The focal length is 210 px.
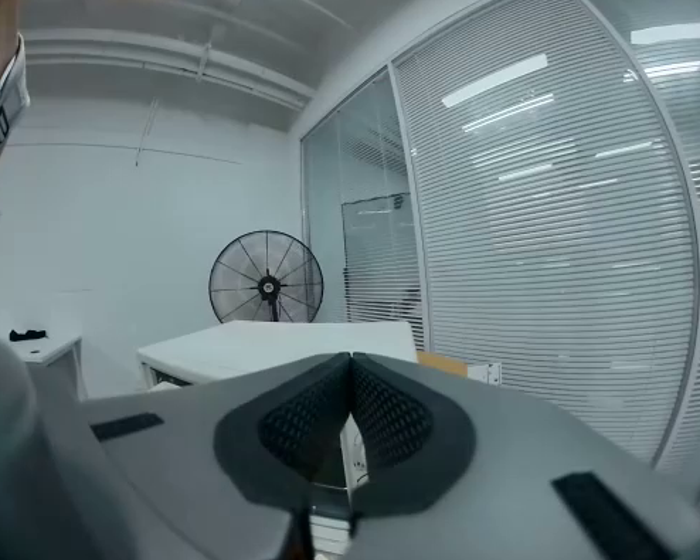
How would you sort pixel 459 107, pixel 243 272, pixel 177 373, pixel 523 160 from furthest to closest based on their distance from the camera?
pixel 243 272, pixel 459 107, pixel 523 160, pixel 177 373

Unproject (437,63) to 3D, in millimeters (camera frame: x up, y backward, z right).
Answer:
(1021, -669, 419)

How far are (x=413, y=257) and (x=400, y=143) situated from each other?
585 mm

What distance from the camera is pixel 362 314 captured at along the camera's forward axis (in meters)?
1.300

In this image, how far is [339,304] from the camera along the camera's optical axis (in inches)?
57.51

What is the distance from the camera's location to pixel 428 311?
933 millimetres

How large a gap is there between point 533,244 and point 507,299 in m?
0.216

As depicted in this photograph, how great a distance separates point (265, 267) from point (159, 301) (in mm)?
819

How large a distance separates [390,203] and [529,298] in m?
0.758

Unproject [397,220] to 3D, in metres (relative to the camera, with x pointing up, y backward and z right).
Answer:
(0.296, -1.025, 0.238)

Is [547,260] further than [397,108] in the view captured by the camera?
No

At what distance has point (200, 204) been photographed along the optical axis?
136.2 centimetres

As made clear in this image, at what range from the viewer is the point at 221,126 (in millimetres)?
1379

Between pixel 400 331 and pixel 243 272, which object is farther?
pixel 243 272

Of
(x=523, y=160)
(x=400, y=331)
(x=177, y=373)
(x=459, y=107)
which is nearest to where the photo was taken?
(x=177, y=373)

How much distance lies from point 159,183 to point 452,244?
6.280ft

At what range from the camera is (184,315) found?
1.336 m

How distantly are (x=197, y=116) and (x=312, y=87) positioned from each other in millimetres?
1017

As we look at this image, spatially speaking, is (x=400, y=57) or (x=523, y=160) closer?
(x=523, y=160)

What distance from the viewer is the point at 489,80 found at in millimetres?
539

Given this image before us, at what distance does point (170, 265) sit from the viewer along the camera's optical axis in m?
1.264

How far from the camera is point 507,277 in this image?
2.180ft

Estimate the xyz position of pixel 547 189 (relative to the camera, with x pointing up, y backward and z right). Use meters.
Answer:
(0.281, -0.512, 0.658)
